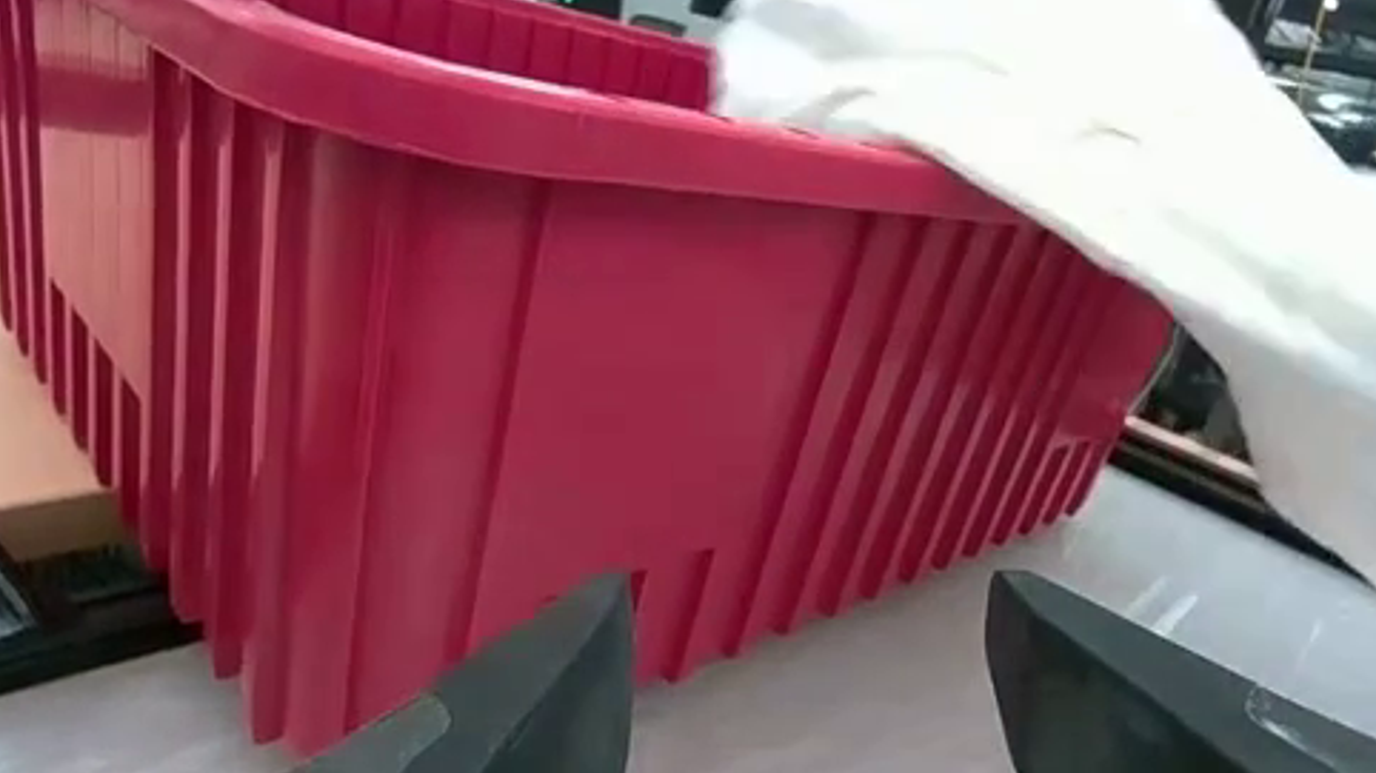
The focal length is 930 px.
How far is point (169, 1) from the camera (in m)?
0.185
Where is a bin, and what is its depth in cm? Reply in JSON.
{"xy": [518, 306], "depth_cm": 20.6}
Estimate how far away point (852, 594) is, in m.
0.409
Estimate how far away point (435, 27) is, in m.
0.508
